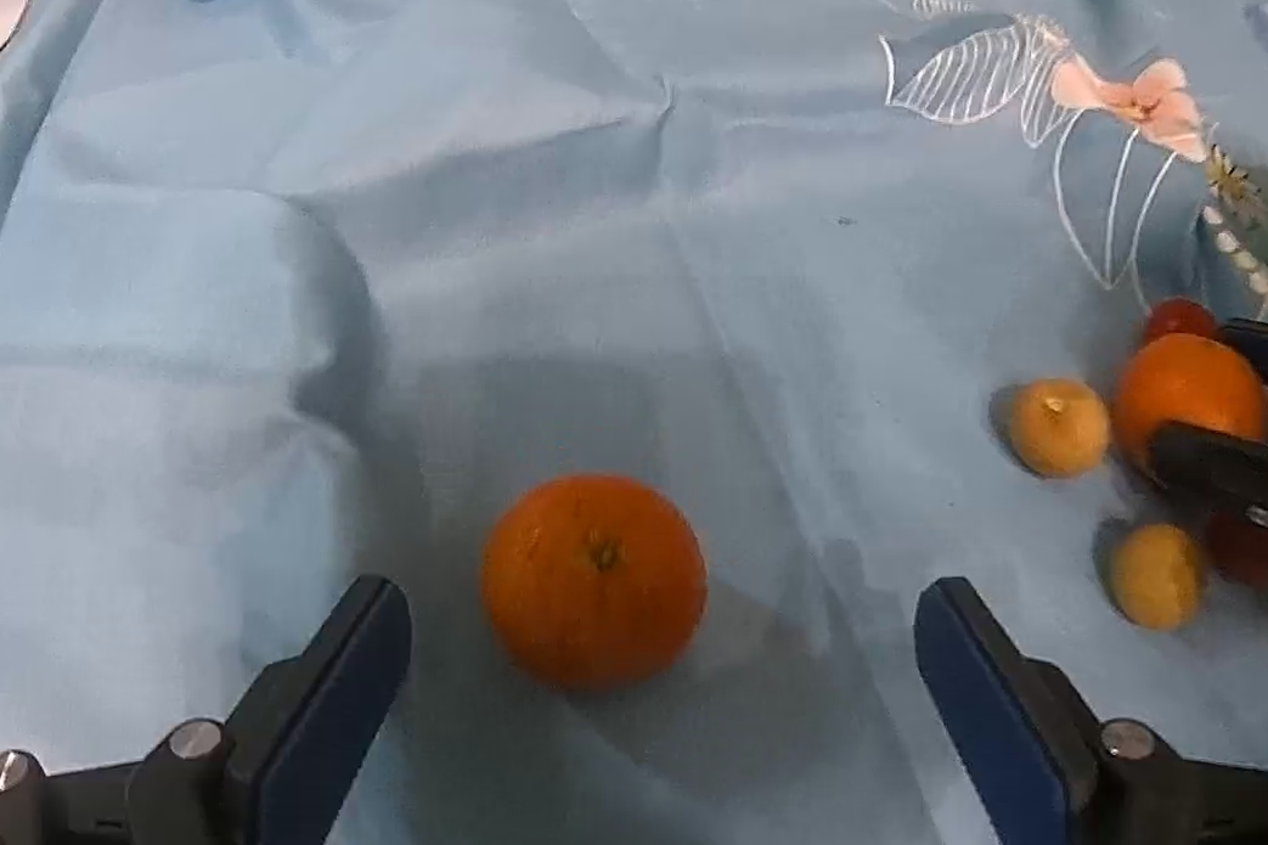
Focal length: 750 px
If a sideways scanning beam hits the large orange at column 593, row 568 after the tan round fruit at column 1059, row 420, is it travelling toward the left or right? Left.
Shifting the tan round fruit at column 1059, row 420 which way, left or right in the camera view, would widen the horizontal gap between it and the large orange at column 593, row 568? Right.
